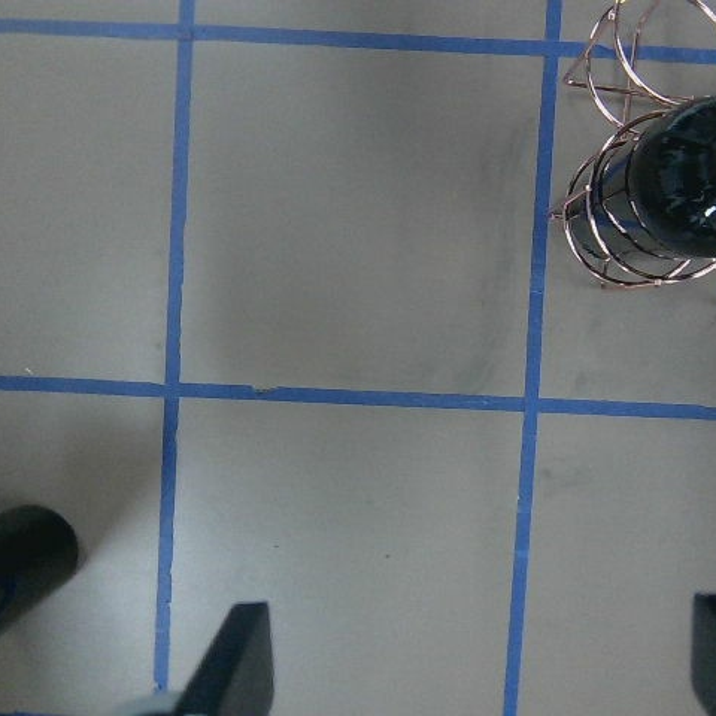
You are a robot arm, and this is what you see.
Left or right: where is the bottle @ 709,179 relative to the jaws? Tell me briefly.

The bottle @ 709,179? right.

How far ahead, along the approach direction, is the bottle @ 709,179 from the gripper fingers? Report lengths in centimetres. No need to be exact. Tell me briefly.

13 centimeters ahead.

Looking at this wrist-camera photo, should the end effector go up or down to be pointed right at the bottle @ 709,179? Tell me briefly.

Move up in the image.

